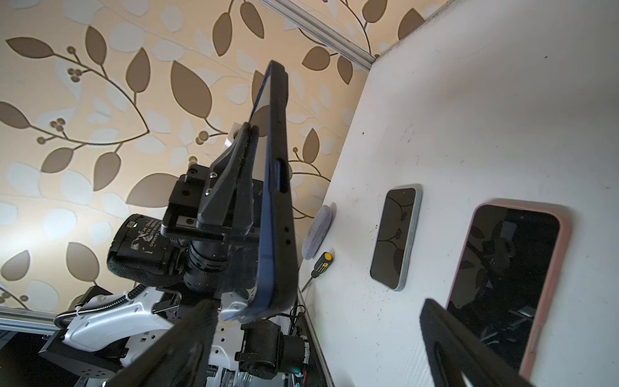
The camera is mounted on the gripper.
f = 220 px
To slide the pale-edged handset at column 395, row 237 toward the pink-rimmed handset at column 502, row 284, which way should I push it, right or left, from the camera's view?
Answer:
Right.
In a frame centered on the pale-edged handset at column 395, row 237 with image x pointing right, is the x coordinate of the pink-rimmed handset at column 502, row 284 negative or positive?
Answer:
Positive.
Suppose a cable pulls the pink-rimmed handset at column 502, row 284 and the pale-edged handset at column 395, row 237 toward the lens at the same speed. Does the pale-edged handset at column 395, row 237 arrive first?
Answer:
No.
If a flash went off at the camera, which object would its light reach last, the pale-edged handset at column 395, row 237 or the pink-rimmed handset at column 502, row 284?
Answer:
The pale-edged handset.
